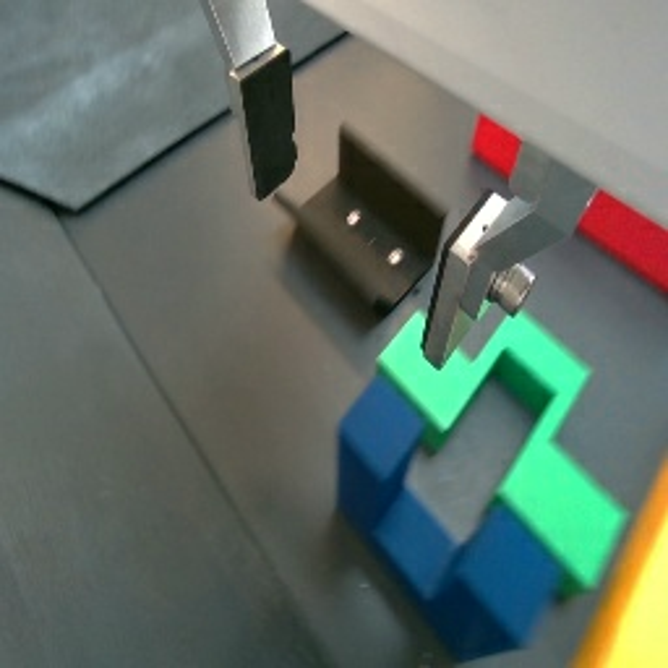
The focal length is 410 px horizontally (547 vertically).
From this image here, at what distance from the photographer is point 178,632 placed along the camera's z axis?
0.643 ft

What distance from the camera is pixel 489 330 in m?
0.336

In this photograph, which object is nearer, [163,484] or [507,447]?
[163,484]

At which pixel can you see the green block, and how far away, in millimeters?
(541, 444), 263 millimeters

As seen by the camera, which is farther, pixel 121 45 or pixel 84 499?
pixel 121 45

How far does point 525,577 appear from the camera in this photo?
0.165 m

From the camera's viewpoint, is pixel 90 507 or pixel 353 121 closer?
pixel 90 507

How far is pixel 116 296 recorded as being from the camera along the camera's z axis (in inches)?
14.03

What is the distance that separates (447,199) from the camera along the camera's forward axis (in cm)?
40.1

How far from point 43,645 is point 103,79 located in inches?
15.25

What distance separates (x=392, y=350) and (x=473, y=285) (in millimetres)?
184

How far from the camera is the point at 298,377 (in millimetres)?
320

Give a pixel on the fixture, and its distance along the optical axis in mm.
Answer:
(369, 225), 379 mm

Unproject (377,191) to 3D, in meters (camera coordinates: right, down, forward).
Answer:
(0.046, -0.097, 0.371)

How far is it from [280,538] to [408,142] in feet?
1.085

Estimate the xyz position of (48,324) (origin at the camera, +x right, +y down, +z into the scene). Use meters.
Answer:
(-0.197, -0.005, 0.285)

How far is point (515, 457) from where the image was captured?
0.951 ft

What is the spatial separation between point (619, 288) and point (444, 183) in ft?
0.560

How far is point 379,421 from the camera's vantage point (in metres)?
0.194
